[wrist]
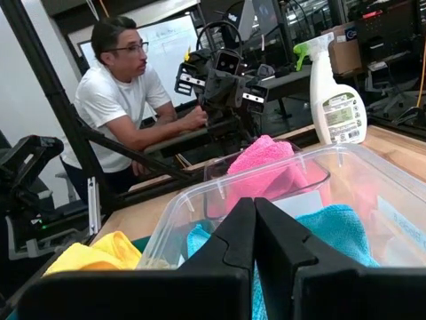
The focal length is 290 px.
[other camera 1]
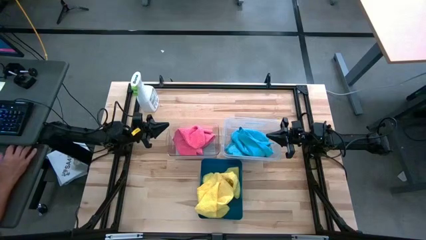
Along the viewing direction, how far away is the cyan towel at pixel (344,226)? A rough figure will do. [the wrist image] 8 inches
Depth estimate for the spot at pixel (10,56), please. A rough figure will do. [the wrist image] 106 inches
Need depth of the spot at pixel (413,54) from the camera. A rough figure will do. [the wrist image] 85 inches
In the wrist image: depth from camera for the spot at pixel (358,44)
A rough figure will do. 87 inches
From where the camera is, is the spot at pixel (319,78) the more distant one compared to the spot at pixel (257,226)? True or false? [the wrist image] true
